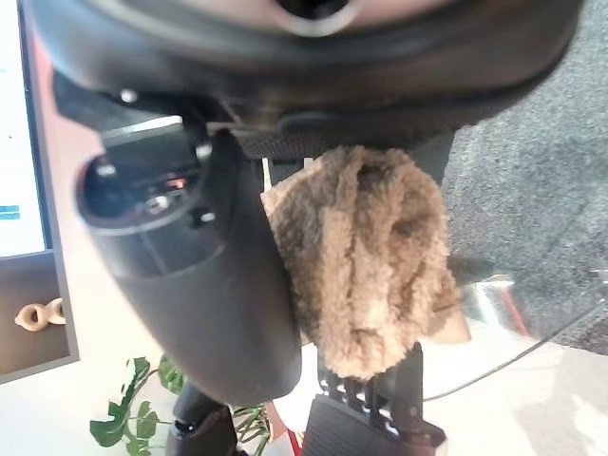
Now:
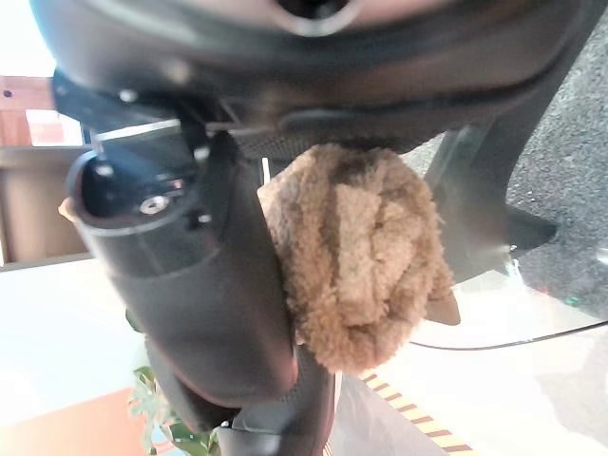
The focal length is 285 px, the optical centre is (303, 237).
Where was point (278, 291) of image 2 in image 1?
on the gripper
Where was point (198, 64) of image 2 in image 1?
on the gripper
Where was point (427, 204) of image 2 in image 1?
moved
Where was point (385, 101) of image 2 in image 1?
on the gripper
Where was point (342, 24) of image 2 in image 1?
on the gripper
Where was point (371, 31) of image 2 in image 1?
on the gripper
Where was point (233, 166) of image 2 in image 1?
on the gripper
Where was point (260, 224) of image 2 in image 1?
on the gripper
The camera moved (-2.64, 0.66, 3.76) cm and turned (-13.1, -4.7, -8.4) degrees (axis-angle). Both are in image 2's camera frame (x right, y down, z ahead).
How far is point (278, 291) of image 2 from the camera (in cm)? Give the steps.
Match in image 1: it moves with the camera, so can't triangulate
Depth by eye ≈ 7.7 cm
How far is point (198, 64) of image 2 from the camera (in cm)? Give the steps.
Match in image 1: it moves with the camera, so can't triangulate
Depth by eye ≈ 4.6 cm
